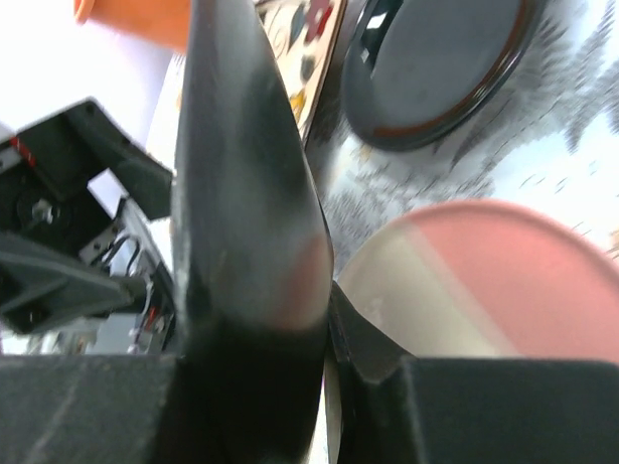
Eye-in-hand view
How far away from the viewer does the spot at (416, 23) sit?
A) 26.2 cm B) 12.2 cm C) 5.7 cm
A
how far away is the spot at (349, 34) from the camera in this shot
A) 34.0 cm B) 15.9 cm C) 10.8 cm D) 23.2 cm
A
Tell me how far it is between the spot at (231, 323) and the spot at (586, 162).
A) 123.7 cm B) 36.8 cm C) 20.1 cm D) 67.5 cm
C
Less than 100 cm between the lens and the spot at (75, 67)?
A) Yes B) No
A
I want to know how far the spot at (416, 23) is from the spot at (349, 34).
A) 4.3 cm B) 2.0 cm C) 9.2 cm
C
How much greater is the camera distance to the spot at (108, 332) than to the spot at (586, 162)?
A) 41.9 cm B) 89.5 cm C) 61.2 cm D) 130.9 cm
C
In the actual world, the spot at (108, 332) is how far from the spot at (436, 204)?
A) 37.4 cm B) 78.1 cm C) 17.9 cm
B
